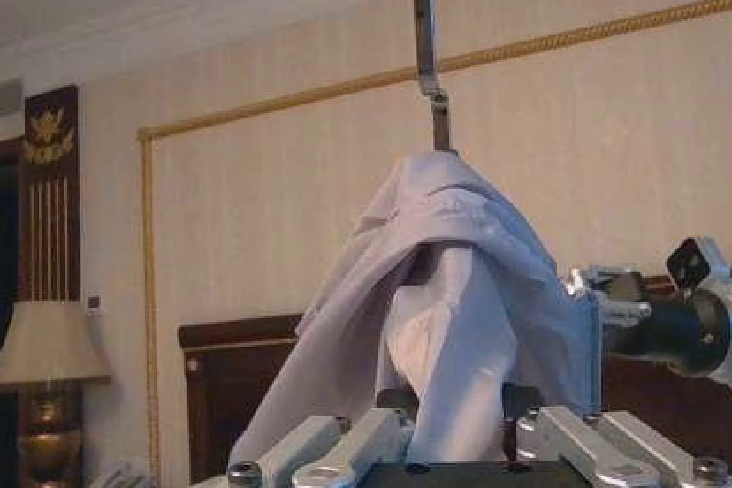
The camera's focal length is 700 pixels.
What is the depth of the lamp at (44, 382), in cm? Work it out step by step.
True size ~ 73.2 cm
Opposite edges: (19, 486), (64, 301)
Size in the image = sqrt((64 - 19)**2 + (486 - 301)**2) = 190 px
Distance = focal length * true size / size in the image = 700 * 73.2 / 190 = 269.7 cm
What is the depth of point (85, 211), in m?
2.895
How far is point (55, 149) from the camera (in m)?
2.976
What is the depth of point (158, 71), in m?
2.827
